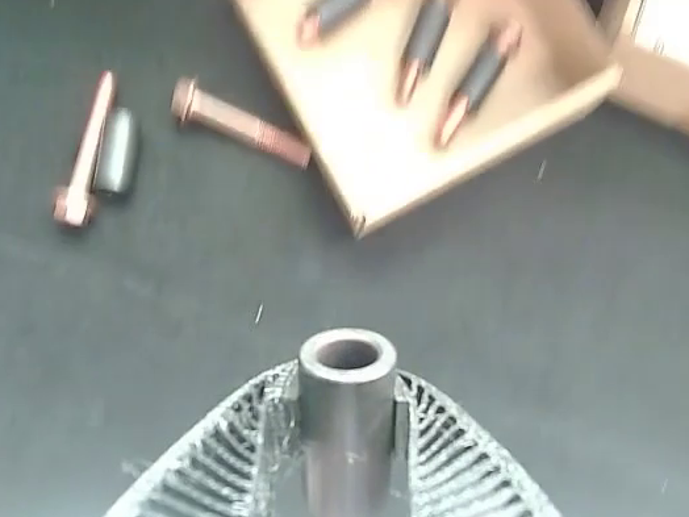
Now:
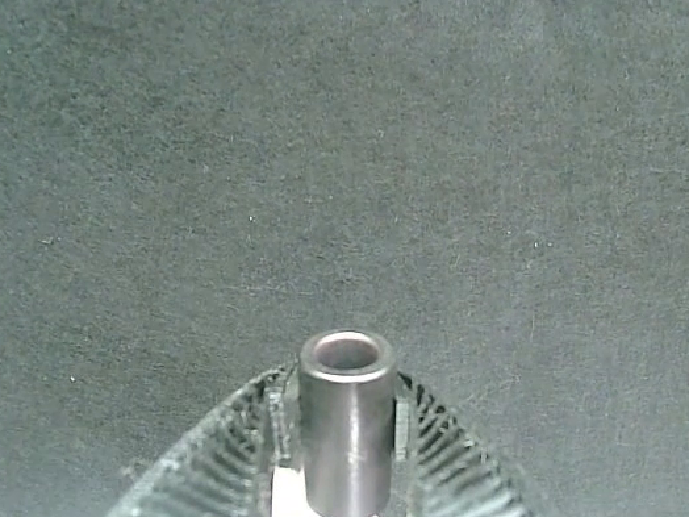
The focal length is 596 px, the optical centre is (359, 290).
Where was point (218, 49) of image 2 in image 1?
hidden
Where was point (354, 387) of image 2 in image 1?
moved
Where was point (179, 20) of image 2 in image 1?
hidden
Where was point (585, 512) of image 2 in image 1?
out of view
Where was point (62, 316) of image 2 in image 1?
out of view
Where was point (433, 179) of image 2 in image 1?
out of view
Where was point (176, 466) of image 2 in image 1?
on the gripper
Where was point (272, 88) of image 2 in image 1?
hidden
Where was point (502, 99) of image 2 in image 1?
hidden
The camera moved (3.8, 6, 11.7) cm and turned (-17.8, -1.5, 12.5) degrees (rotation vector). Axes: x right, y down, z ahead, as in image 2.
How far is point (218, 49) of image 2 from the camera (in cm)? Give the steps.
Match in image 1: hidden, so can't triangulate
Estimated depth ≈ 21.1 cm
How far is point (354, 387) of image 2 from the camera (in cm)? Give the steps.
Match in image 1: it moved, so can't triangulate
Estimated depth ≈ 11.5 cm
